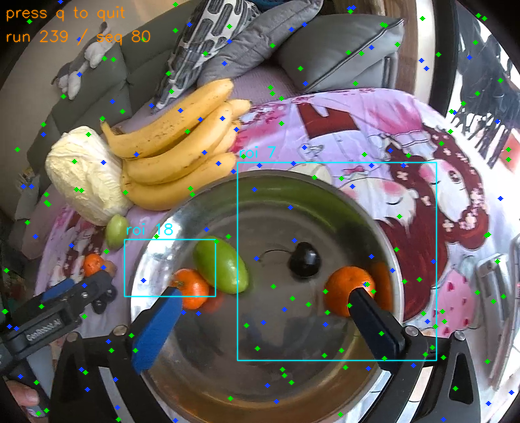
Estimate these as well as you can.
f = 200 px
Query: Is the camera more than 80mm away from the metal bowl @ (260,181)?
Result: yes
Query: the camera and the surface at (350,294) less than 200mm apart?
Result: yes
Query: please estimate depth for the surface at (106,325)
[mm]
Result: 182mm
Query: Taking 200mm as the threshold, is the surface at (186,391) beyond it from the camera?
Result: no
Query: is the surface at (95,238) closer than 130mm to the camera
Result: no
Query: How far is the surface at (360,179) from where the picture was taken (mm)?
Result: 192mm
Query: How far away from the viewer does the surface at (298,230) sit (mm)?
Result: 185mm
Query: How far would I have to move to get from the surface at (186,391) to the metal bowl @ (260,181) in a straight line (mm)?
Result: 208mm
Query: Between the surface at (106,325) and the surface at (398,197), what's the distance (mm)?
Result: 384mm
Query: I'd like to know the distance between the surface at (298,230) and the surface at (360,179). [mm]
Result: 90mm
